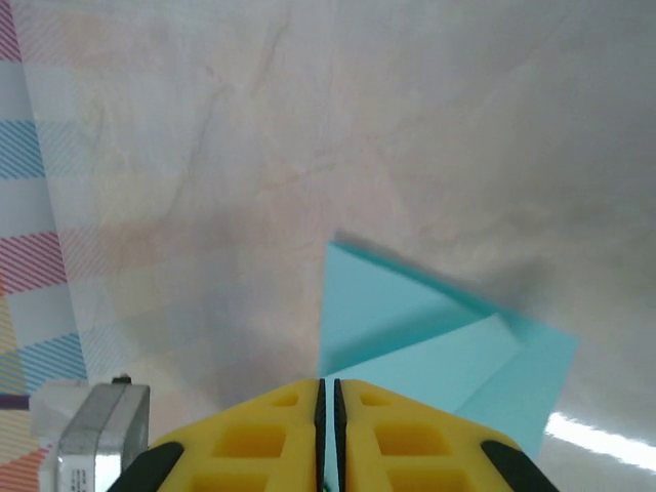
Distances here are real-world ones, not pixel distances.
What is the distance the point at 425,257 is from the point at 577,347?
51 millimetres

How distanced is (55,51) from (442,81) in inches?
18.77

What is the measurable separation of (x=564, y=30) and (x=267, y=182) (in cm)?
13.3

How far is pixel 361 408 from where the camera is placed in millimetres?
73

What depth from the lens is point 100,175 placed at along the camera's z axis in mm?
394

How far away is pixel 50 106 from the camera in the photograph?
493 millimetres

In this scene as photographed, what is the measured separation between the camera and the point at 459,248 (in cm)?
12.9

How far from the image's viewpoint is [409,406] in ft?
0.242

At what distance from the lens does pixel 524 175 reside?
11.1 cm

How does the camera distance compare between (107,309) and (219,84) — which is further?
(107,309)

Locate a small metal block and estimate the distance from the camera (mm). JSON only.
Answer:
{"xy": [97, 431], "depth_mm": 156}

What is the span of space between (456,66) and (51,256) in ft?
2.347

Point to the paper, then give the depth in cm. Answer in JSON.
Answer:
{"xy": [409, 327], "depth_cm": 14.9}

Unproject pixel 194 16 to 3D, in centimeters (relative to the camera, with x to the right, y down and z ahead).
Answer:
(-7.0, -12.5, 21.6)

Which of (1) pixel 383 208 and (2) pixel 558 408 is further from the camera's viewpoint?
(1) pixel 383 208

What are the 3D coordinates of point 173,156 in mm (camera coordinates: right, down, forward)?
(-100, -61, 268)

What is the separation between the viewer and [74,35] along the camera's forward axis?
1.227 ft

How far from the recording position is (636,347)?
0.099 meters
